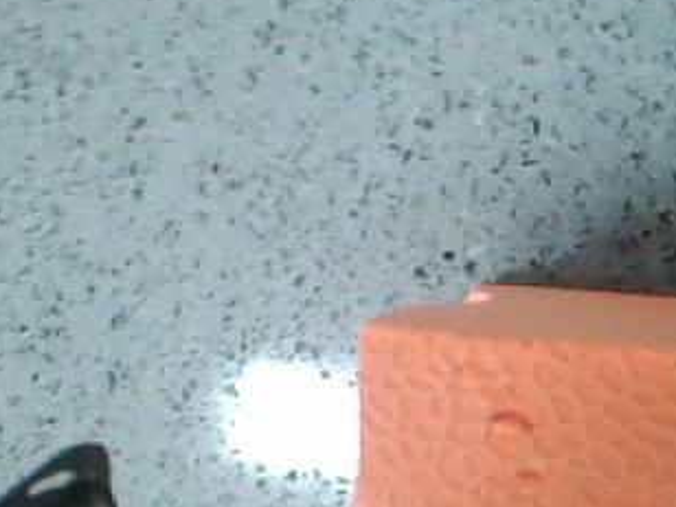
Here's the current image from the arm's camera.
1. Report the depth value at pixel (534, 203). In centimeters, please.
20.2
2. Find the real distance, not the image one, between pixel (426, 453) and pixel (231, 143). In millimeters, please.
100
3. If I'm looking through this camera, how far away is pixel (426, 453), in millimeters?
148
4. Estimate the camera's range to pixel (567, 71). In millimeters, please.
198
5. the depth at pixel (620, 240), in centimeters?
19.6
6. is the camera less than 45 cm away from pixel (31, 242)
Yes
